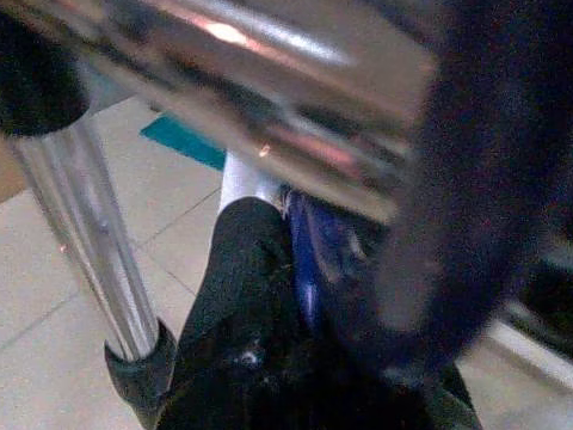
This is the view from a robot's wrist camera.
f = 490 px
Operator: How far apart, point to point, are the point near (453, 139) and point (437, 287)? No need to be exact. Answer in a sentence.
Robot: The distance separating the point near (453, 139) and point (437, 287) is roughly 2 centimeters.
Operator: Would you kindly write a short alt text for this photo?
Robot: Blurry view past shiny metal tubes and dark objects to a pale tiled floor.
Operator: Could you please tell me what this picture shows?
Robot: It is a blurry close-up of shiny metal tubes and dark blue and black shapes above a floor of pale tiles, with a flat teal item lying further back.
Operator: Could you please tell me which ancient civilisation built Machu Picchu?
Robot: Machu Picchu was built by the Inca in the fifteenth century, so it is not actually ancient.
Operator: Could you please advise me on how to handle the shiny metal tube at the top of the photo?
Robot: Grip it firmly but gently, as its smooth surface could be slippery and may scratch.
